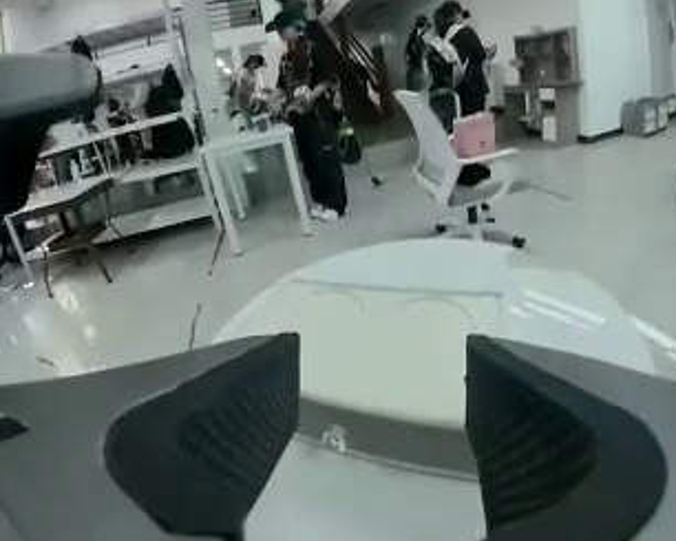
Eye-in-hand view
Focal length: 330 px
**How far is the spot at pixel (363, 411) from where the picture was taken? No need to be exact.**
In this image, the depth of the spot at pixel (363, 411) is roughly 24 cm.

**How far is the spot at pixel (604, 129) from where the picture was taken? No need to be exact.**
In this image, the depth of the spot at pixel (604, 129) is roughly 288 cm.

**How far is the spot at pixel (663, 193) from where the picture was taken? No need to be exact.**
In this image, the depth of the spot at pixel (663, 193) is roughly 168 cm.

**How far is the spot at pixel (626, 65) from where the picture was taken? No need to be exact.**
In this image, the depth of the spot at pixel (626, 65) is roughly 259 cm.

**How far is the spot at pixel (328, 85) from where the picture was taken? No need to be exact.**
In this image, the depth of the spot at pixel (328, 85) is roughly 210 cm.

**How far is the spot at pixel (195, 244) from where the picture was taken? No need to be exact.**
In this image, the depth of the spot at pixel (195, 244) is roughly 276 cm.

